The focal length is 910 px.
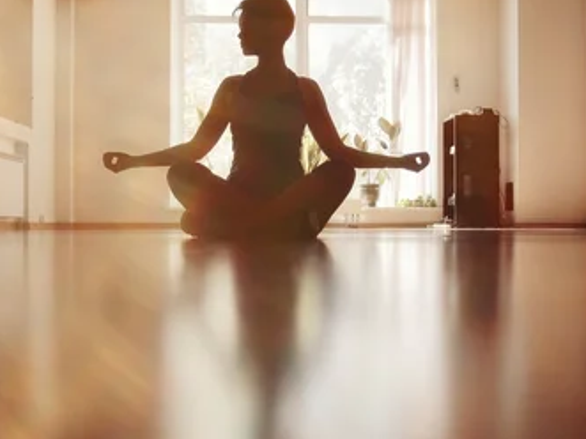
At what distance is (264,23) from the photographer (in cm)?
284

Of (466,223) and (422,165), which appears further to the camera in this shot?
(466,223)

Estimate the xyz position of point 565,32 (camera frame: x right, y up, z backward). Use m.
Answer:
(2.84, 1.95, -9.54)

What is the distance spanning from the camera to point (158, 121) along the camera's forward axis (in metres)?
10.2

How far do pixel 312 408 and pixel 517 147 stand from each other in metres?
9.61

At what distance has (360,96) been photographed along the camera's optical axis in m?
10.8

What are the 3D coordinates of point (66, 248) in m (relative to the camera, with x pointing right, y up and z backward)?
(-0.59, -0.08, -2.36)

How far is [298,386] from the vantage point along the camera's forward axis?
1.02ft

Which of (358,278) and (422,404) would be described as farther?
(358,278)

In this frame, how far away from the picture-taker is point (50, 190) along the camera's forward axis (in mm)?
9958

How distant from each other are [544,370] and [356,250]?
1.85 metres

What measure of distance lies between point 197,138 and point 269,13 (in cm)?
46

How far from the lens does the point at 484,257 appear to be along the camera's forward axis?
1822 mm

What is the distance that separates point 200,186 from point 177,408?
235 centimetres

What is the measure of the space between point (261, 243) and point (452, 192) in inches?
311

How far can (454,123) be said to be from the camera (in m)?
9.76

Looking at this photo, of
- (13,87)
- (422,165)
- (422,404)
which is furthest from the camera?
(13,87)

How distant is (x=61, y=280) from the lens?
42.3 inches

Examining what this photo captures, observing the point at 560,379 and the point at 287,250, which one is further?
the point at 287,250

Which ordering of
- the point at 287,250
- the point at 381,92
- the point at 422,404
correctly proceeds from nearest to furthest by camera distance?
1. the point at 422,404
2. the point at 287,250
3. the point at 381,92

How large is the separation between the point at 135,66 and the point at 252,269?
30.5ft

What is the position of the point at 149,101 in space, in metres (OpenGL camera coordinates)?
(-1.61, 1.32, -10.18)

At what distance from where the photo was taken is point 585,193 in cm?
946
